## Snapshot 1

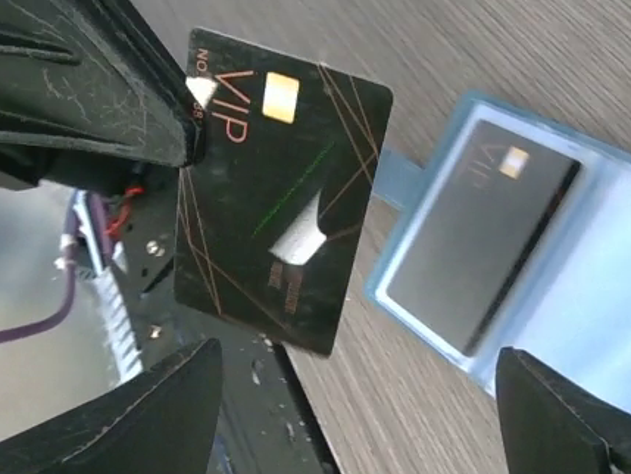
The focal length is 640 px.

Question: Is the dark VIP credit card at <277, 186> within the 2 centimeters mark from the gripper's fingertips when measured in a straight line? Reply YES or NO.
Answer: NO

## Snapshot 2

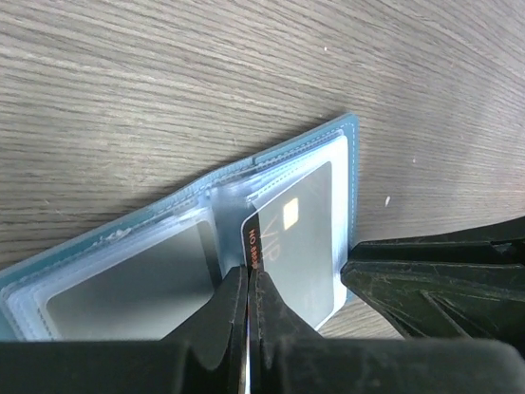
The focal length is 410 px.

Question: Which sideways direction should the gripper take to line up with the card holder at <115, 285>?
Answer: left

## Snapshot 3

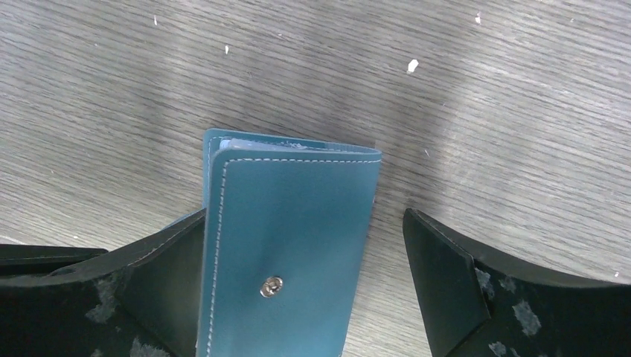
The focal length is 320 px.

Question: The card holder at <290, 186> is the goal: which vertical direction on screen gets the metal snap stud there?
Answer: up

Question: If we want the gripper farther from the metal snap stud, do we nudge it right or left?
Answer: right

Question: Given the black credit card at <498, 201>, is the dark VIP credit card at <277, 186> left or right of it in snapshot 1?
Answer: left

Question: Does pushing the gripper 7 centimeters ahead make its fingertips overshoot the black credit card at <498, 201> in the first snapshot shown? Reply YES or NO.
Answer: NO

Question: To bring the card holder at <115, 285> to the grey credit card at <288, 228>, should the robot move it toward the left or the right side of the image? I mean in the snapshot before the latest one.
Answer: right

